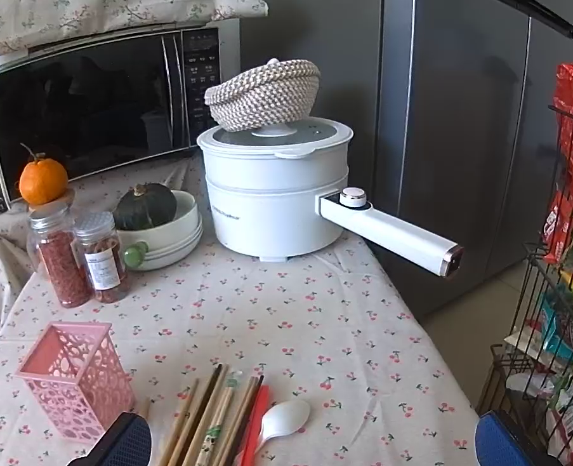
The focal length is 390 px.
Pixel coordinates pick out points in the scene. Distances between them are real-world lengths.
1. I'm wondering how far the spot at pixel (301, 234) is from the spot at pixel (422, 143).
27.4 cm
2. Guess how far the spot at pixel (422, 143) is from the lens.
63.8 cm
3. As seen in the photo, which lies farther from the camera: the spot at pixel (480, 259) or the spot at pixel (301, 234)?
The spot at pixel (480, 259)
